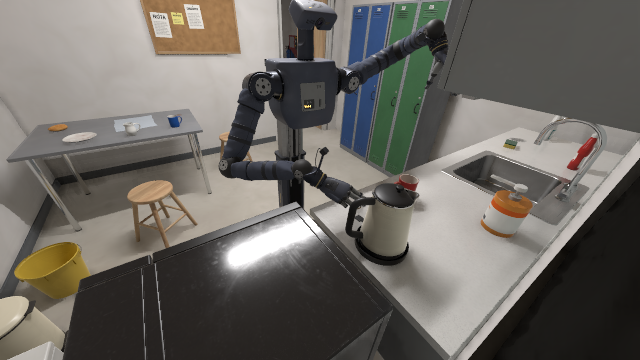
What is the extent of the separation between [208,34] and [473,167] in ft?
9.69

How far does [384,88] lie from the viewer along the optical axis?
2632 mm

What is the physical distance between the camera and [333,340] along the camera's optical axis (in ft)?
1.18

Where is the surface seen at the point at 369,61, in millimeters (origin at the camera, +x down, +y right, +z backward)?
(-571, 239, -1116)

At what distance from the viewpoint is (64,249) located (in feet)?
5.15

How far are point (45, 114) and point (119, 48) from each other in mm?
936

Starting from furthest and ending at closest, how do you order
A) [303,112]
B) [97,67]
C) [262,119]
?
[262,119]
[97,67]
[303,112]

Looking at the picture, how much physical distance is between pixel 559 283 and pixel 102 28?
393.8 centimetres

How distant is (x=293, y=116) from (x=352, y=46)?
2365 mm

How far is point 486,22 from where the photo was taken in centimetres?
44.8

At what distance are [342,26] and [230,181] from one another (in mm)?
2814

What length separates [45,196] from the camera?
2202 mm

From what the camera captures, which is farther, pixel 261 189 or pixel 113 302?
pixel 261 189

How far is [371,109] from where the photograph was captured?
288.0cm

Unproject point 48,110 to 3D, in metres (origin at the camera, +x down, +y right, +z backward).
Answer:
(-0.665, -2.599, -2.216)

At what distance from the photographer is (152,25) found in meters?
2.33

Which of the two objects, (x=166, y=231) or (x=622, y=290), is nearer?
(x=622, y=290)

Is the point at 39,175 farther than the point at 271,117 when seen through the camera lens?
No

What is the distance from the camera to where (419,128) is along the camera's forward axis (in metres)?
2.47

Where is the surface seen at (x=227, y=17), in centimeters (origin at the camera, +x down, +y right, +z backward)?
(-185.2, -105.4, -263.8)

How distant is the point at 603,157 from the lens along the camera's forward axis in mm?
1518

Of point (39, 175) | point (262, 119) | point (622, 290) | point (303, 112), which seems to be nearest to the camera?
point (622, 290)

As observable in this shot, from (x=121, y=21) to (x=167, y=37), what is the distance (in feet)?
1.21
